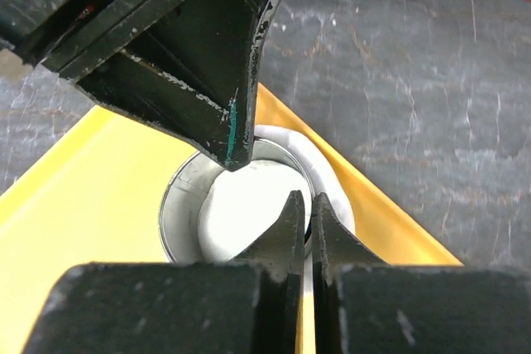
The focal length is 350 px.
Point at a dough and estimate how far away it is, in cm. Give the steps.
Pixel: (249, 192)
Edge pixels: (197, 229), (304, 179)
Apparent size = √((304 − 197)² + (229 − 179)²) = 118 px
Real size ≈ 5.9 cm
Depth = focal length × real size ÷ apparent size = 350 × 5.9 ÷ 118 = 17.5 cm
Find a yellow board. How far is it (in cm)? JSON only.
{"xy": [73, 216], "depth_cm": 20.5}
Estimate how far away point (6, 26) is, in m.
0.080
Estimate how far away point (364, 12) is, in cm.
21.1
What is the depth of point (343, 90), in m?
0.201
